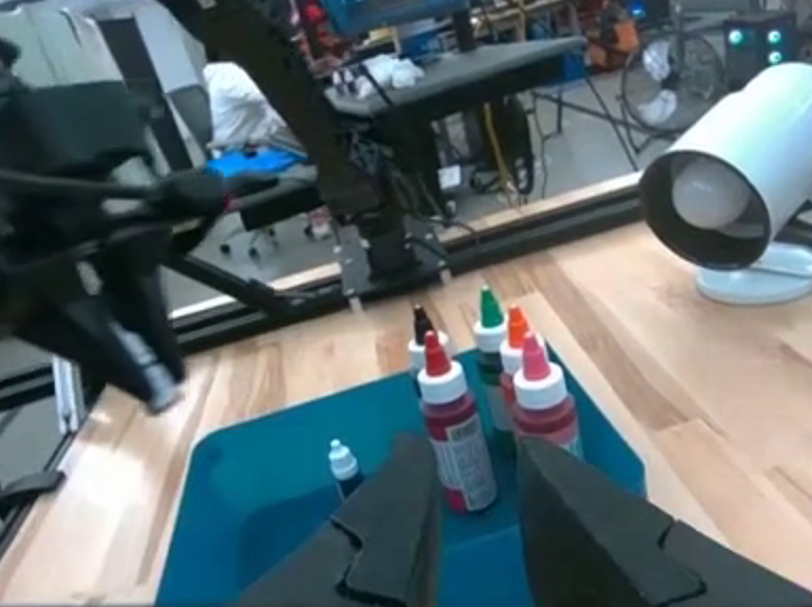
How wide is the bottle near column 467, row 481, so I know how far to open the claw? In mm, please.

31 mm

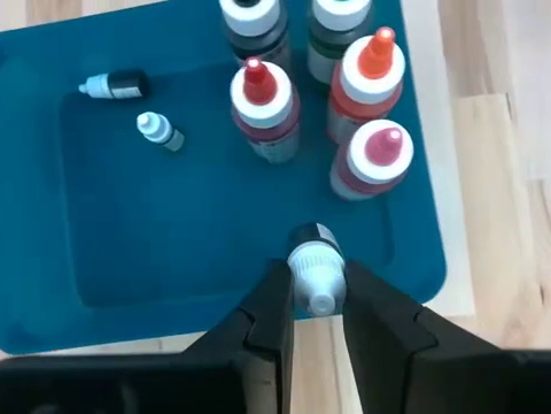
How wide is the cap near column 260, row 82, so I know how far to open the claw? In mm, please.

13 mm

